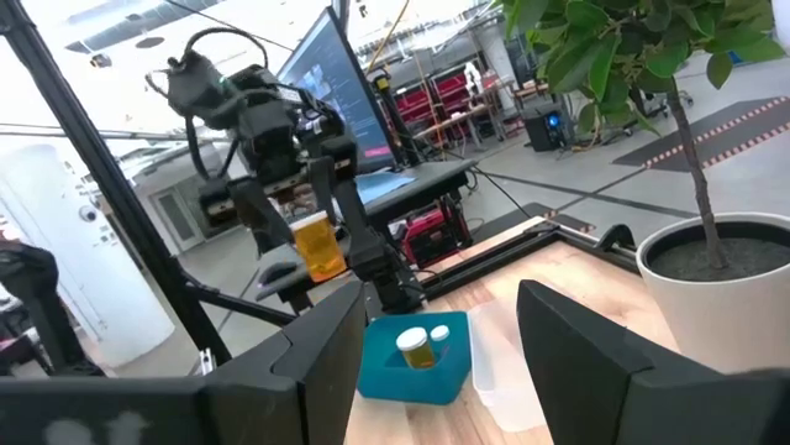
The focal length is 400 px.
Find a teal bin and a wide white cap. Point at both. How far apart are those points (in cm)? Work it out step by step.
Teal bin: at (390, 382), depth ≈ 56.6 cm
Wide white cap: at (412, 339), depth ≈ 58.0 cm
Offset in the image plane ≈ 6.6 cm
Depth offset = 58.0 - 56.6 = 1.4 cm
Distance = √(offset in the image plane² + depth offset²) = √(6.6² + 1.4²) = 6.7 cm
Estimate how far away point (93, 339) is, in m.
3.878
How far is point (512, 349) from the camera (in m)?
0.578
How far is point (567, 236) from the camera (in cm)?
83.2
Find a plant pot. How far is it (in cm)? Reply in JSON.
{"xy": [728, 315], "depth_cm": 33.5}
